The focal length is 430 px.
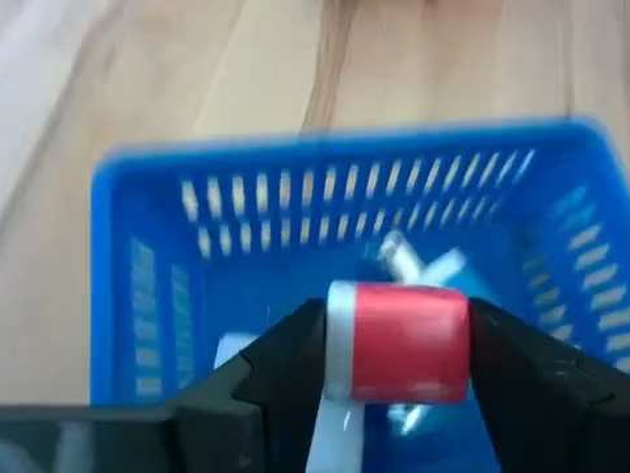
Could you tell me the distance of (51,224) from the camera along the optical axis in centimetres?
16.6

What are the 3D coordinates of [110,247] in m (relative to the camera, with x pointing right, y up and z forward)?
(-0.049, -0.003, 0.107)

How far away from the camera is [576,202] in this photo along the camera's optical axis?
139mm

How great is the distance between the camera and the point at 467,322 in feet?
0.315

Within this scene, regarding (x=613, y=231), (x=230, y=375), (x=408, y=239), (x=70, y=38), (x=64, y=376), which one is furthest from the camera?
(x=70, y=38)

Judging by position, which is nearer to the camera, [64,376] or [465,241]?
[64,376]

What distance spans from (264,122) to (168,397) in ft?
0.383

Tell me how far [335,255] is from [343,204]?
0.028 metres

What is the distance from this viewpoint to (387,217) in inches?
6.35

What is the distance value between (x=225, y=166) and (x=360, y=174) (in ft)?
0.134

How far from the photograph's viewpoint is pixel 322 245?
0.168 metres

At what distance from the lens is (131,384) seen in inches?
4.22

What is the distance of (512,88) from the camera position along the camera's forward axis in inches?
8.25

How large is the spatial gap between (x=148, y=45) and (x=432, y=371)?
0.187 metres

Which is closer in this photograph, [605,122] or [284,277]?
[284,277]

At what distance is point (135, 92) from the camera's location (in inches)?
7.46

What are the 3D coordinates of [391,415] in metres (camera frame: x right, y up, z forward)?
(0.027, -0.063, 0.146)

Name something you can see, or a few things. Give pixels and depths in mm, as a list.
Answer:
- basket floor (494, 287): 168 mm
